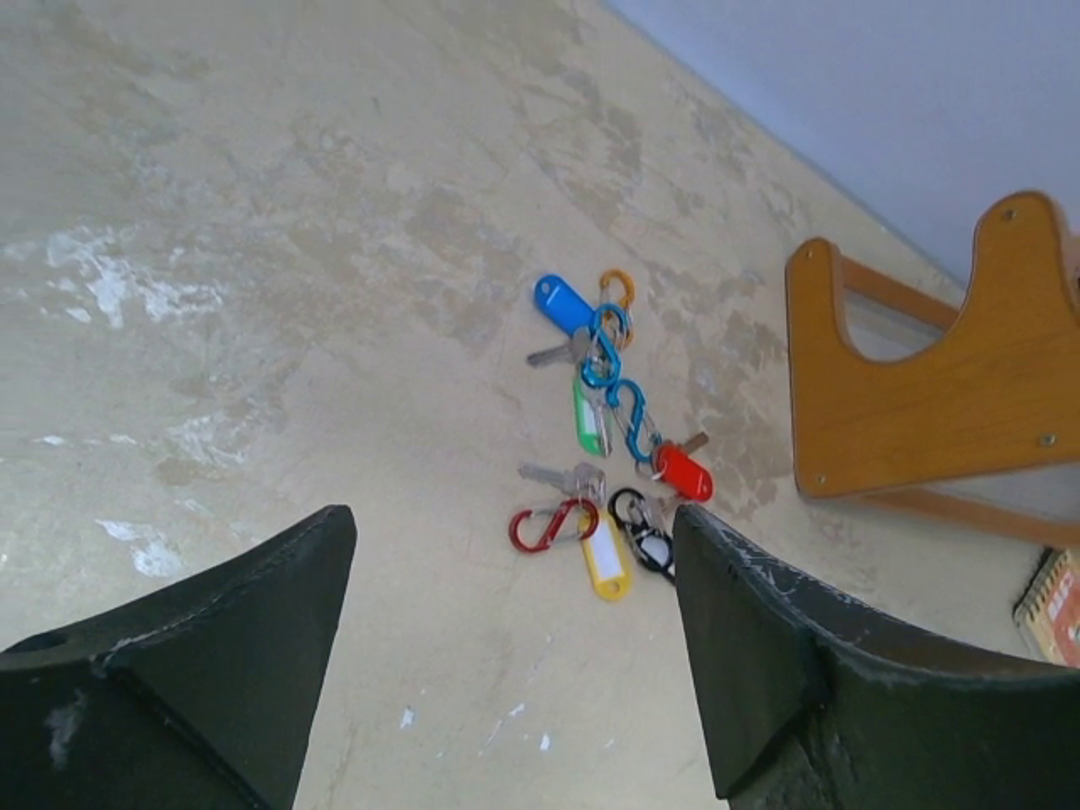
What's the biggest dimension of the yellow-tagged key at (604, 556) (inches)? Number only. 1.6
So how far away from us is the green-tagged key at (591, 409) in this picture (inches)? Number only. 14.8
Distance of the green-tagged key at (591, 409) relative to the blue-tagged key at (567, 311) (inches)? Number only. 2.3
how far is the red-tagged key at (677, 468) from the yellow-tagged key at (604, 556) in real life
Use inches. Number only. 2.9
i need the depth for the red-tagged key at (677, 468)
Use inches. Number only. 15.3
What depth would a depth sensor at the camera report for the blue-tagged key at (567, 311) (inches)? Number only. 14.8
